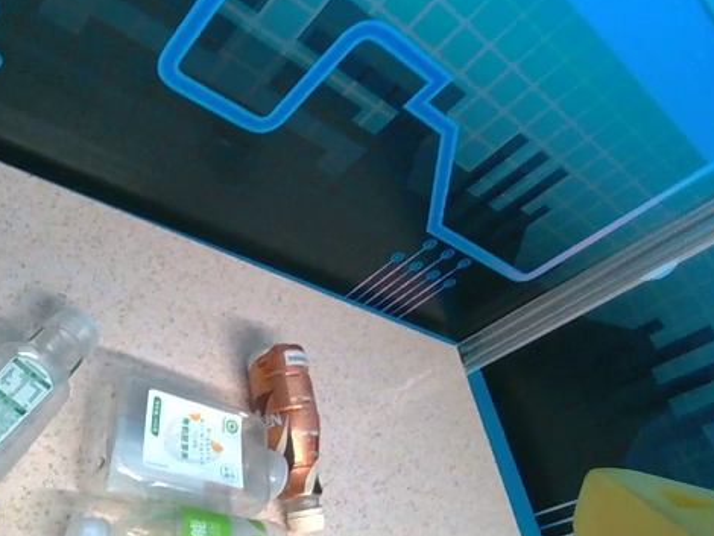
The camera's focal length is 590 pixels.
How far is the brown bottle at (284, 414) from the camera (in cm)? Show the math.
Physical size ≈ 16.1 cm
Edge pixels: (272, 347), (307, 531)
Size in the image = √((307 − 272)² + (531 − 347)²) = 187 px
Depth = focal length × physical size ÷ size in the image = 590 × 16.1 ÷ 187 = 50.8 cm
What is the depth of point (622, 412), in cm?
76.4
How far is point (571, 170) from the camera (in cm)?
66.5
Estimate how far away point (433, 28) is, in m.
0.50
